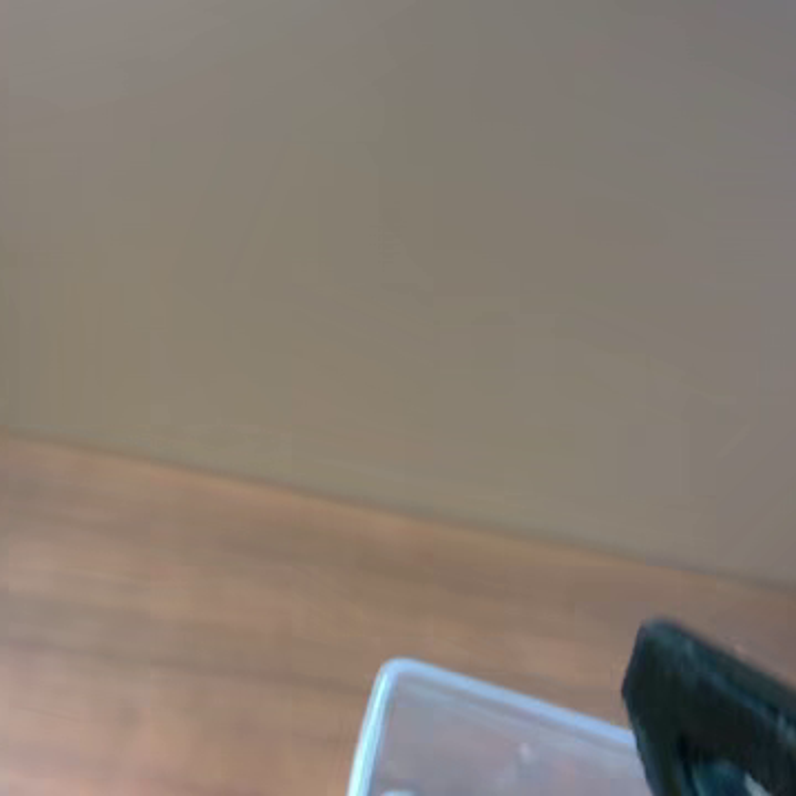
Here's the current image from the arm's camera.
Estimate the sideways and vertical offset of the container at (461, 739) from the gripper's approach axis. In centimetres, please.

10.9 centimetres right, then 32.7 centimetres down.

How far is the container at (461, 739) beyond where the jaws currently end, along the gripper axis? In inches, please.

Around 9.7 inches.

